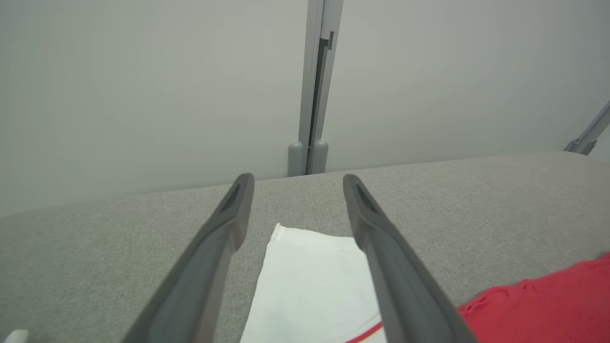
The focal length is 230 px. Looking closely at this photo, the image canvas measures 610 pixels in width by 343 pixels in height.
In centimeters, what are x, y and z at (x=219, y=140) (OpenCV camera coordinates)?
(-20.4, -6.0, 56.8)

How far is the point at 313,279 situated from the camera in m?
0.200

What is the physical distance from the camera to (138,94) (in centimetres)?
46.4

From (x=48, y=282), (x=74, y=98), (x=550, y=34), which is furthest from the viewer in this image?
(x=550, y=34)

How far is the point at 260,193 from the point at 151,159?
0.407 m

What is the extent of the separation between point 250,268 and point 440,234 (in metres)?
0.203

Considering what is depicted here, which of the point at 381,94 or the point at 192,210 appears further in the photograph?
the point at 381,94

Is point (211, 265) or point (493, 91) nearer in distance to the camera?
point (211, 265)

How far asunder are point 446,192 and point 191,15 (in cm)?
50.5

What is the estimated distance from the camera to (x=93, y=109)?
46.2 centimetres

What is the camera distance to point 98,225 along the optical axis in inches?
9.93

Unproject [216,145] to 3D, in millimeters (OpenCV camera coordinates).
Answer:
(-215, -49, 574)

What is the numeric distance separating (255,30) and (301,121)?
0.731 feet

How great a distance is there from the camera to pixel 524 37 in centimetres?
54.8

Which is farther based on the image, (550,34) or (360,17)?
(550,34)

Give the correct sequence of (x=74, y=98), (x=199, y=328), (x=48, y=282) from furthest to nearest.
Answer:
(x=74, y=98) → (x=48, y=282) → (x=199, y=328)

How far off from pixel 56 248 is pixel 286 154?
0.472 meters

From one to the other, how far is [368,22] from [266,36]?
21.0 cm

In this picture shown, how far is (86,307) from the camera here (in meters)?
0.179

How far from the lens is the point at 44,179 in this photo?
0.532 meters

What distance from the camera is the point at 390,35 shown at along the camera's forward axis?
1.617 feet

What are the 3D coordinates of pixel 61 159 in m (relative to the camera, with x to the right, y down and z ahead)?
(-0.559, -0.013, 0.512)

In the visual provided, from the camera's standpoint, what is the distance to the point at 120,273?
0.205 meters
